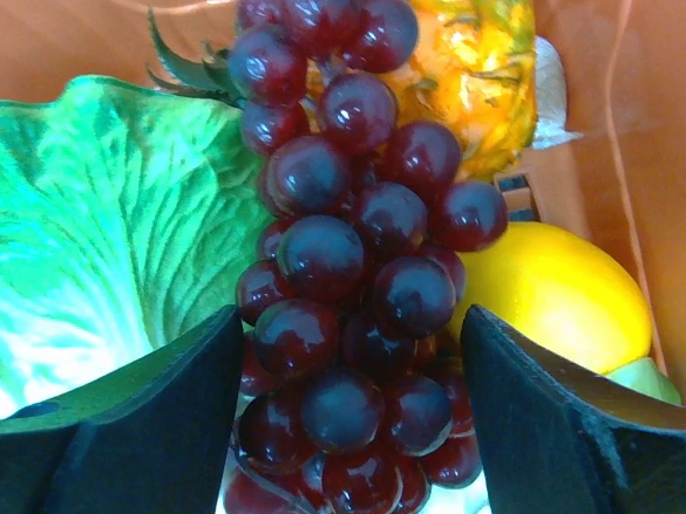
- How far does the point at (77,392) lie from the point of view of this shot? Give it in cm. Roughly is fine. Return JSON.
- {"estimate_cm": 9}
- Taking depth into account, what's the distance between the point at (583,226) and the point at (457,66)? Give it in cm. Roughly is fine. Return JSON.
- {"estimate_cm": 11}
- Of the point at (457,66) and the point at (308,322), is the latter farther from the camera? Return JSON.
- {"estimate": false}
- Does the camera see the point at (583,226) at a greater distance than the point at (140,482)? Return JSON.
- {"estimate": true}
